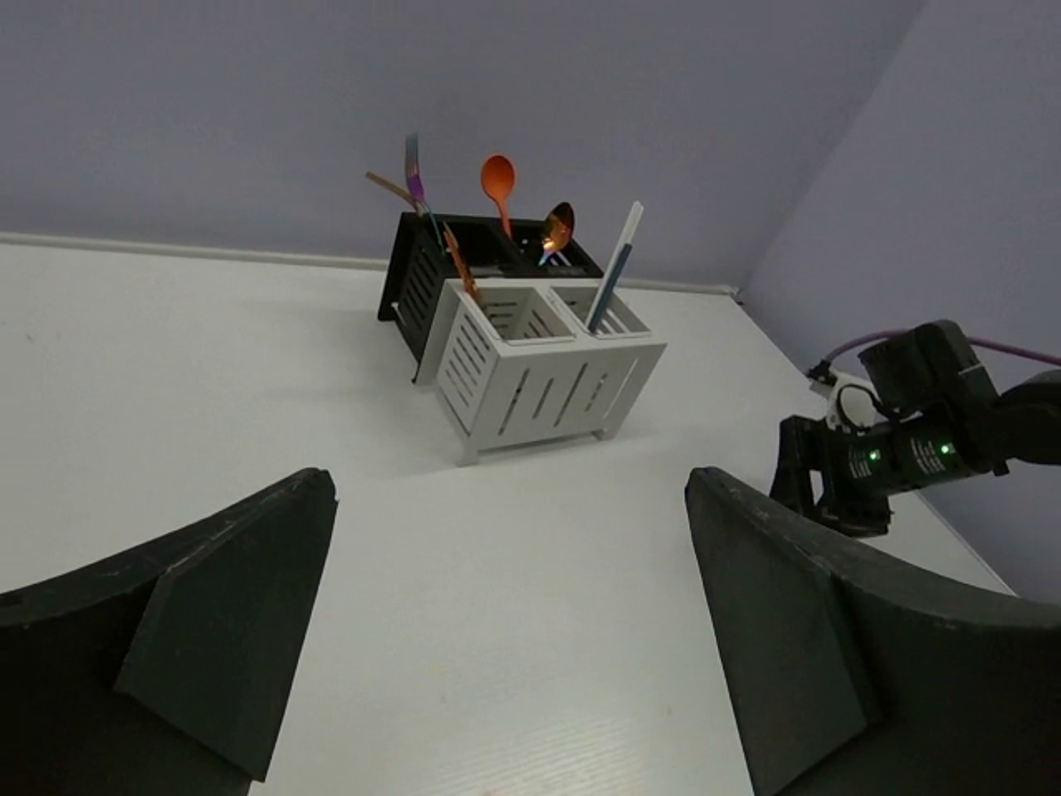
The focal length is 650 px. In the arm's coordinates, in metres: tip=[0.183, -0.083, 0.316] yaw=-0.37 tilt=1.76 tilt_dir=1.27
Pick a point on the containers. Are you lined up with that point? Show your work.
Containers: pixel (547, 390)
Spot straight below the gripper: below the image
Gap right in the image ≈ 0.094 m
Gap up in the image ≈ 0.344 m
Image right, in the arm's axes = (cos(yaw), sin(yaw)) = (cos(-0.37), sin(-0.37)) = (0.932, -0.362)
Image up, in the arm's axes = (-sin(yaw), cos(yaw)) = (0.362, 0.932)
Move = gap right · image right + gap up · image up = 0.094 · (0.932, -0.362) + 0.344 · (0.362, 0.932) = (0.212, 0.287) m
Goal = tip + move = (0.183, -0.083) + (0.212, 0.287) = (0.395, 0.204) m
Distance to move = √(0.212² + 0.287²) = 0.357 m
Lined up (within 0.02 m)? 0.357 ≥ 0.02, so no
